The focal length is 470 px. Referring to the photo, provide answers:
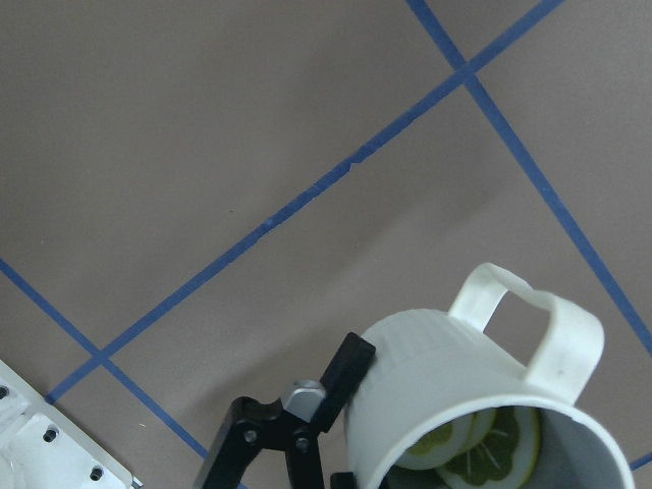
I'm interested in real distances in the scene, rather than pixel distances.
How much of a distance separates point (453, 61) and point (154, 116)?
22.3cm

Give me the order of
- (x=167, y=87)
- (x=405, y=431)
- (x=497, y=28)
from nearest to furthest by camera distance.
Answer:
1. (x=405, y=431)
2. (x=497, y=28)
3. (x=167, y=87)

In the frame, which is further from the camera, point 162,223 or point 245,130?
point 162,223

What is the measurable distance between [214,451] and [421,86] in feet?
0.90

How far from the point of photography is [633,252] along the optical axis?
1.226 feet

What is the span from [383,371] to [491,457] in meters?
0.08

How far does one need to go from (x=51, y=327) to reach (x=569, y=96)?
1.527ft

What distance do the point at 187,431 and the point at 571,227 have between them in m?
0.39

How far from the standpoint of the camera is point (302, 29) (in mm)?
332

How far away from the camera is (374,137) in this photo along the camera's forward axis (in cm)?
35.4

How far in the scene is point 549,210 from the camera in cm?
36.6

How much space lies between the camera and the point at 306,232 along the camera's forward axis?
1.254 ft

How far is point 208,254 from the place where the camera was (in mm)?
393

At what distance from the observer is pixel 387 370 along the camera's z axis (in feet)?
0.63

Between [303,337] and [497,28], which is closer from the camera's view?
[497,28]

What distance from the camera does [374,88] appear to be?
34.2cm

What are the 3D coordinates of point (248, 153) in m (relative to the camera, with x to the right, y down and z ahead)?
(-0.060, -0.072, 0.363)

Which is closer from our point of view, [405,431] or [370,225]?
[405,431]

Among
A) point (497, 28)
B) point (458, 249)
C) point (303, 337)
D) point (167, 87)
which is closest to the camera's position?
point (497, 28)

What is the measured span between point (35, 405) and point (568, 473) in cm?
45.1

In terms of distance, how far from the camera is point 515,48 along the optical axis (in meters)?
0.33

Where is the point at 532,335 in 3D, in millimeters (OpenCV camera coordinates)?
(175, 75, 402)

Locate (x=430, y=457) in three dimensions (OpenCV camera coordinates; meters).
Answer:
(0.051, 0.102, 0.230)
